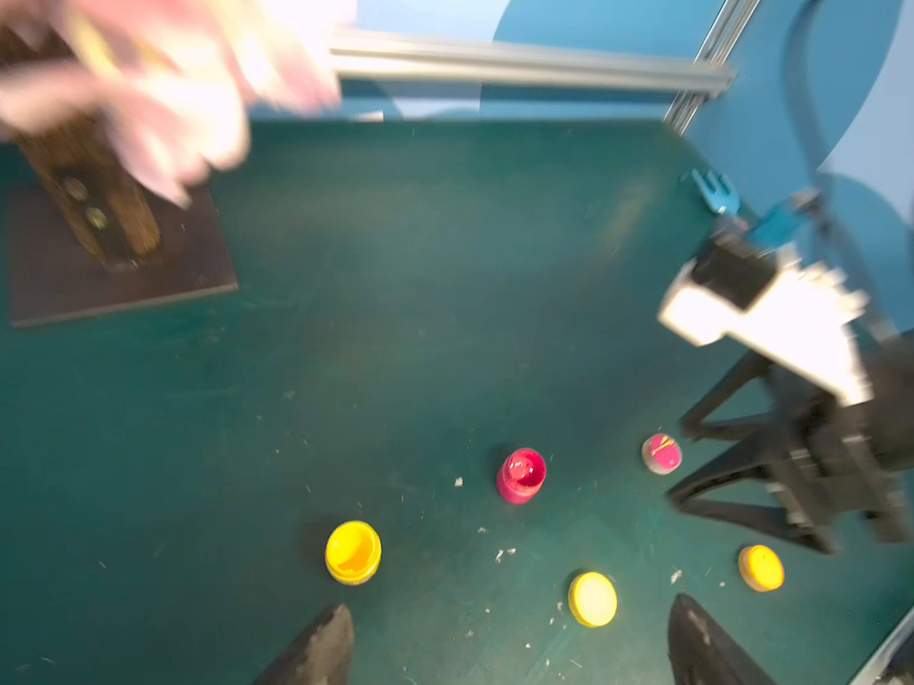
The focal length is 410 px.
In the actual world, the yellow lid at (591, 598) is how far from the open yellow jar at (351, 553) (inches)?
approximately 6.6 inches
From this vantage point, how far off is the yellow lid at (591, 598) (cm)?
approximately 29.0 centimetres
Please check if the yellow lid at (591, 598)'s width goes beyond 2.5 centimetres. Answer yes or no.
yes
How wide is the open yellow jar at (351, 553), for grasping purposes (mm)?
approximately 34 millimetres
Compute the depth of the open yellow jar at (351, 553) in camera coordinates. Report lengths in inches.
approximately 10.0 inches
